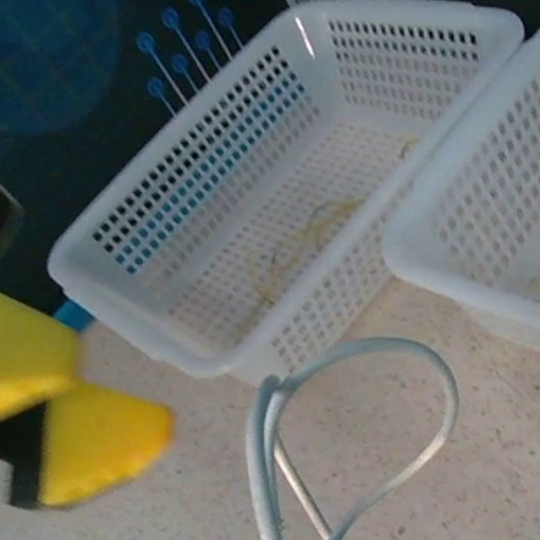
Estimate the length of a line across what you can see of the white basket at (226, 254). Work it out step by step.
Actual size: about 35.4 cm
Edges: (140, 347), (470, 5)
Size in the image = sqrt((470 - 140)^2 + (347 - 5)^2) = 475 px
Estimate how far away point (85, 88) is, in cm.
66.2
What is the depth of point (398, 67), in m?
0.593
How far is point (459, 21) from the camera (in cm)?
51.5
